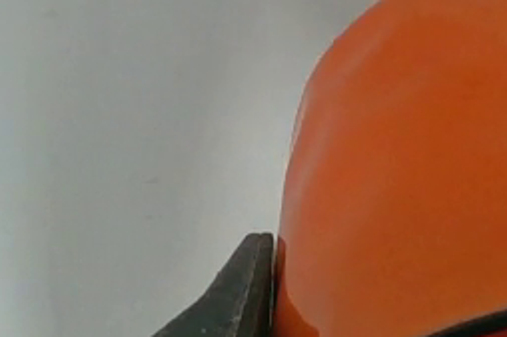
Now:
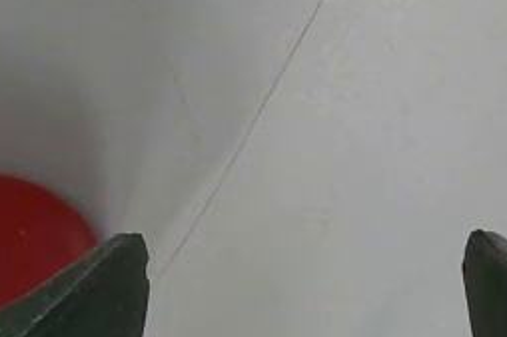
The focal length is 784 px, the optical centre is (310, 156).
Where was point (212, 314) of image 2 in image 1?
out of view
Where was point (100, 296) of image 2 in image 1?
on the gripper
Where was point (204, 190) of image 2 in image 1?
out of view
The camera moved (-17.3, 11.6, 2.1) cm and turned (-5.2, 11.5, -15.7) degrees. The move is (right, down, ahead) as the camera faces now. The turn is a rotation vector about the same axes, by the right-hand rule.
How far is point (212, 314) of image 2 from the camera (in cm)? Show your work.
In image 1: out of view, so can't triangulate
Depth ≈ 31.3 cm
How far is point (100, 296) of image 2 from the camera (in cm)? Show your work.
In image 1: it moves with the camera, so can't triangulate
Depth ≈ 11.7 cm
